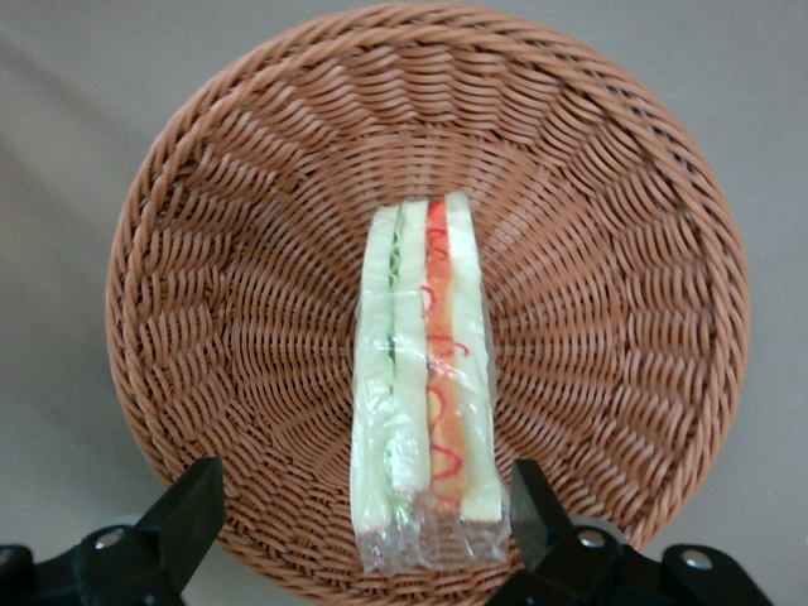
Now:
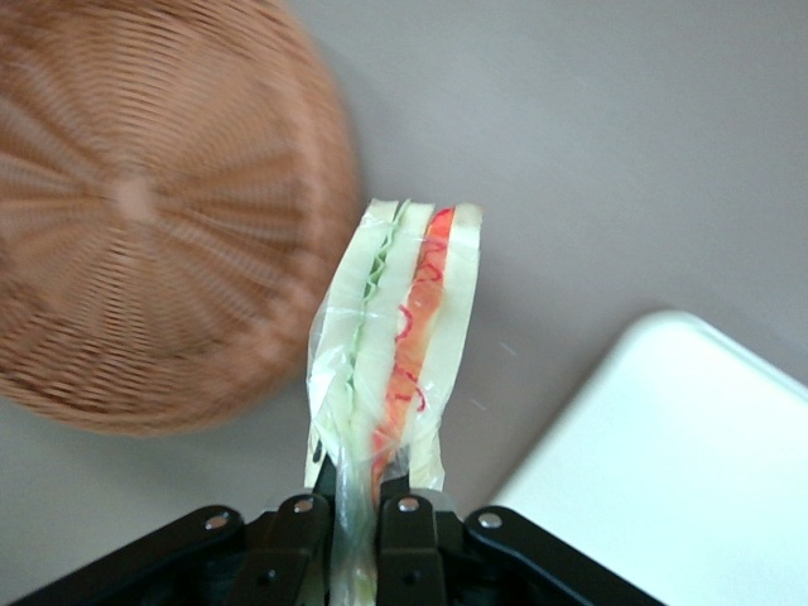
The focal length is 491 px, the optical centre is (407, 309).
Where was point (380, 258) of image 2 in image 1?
moved
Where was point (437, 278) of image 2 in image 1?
moved
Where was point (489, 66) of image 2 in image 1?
out of view
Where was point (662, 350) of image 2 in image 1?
out of view
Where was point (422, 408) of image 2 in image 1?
moved
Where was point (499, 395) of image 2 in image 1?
[788, 586]
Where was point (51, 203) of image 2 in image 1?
[305, 330]
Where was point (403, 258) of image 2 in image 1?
moved
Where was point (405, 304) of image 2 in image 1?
moved
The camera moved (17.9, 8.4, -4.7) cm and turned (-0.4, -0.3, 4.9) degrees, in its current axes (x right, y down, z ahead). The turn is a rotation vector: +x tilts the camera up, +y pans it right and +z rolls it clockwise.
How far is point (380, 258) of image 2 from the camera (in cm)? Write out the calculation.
Match in image 1: it moved, so can't triangulate
Estimated depth ≈ 17.0 cm
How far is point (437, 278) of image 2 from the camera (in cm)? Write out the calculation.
Match in image 1: it moved, so can't triangulate
Estimated depth ≈ 16.3 cm
